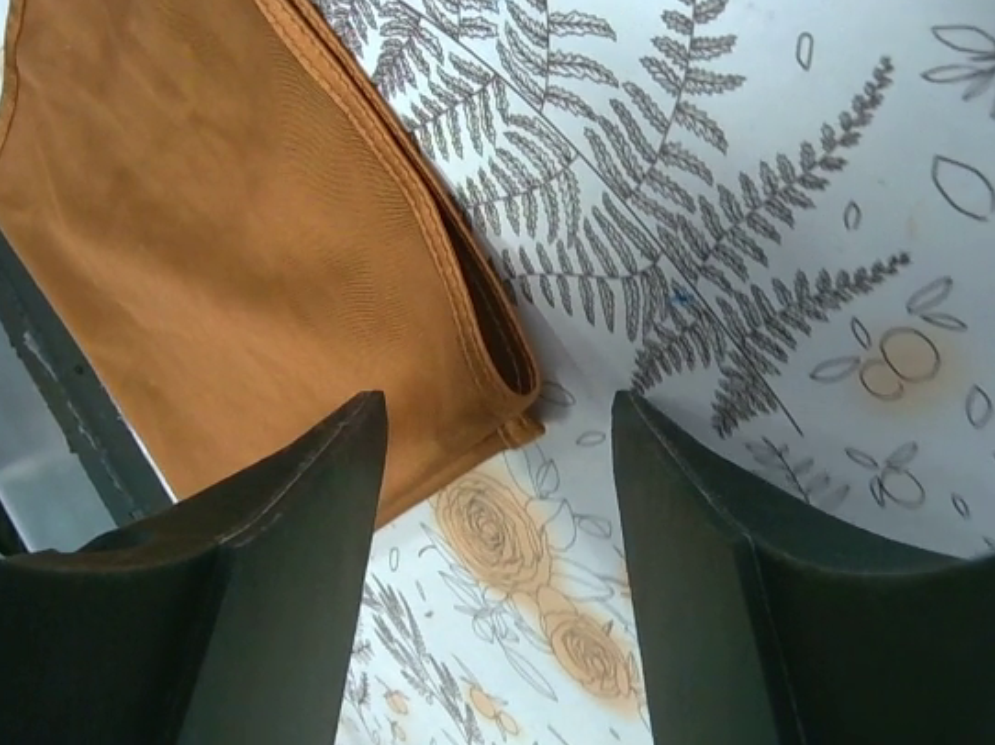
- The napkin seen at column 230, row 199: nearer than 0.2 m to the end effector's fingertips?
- Yep.
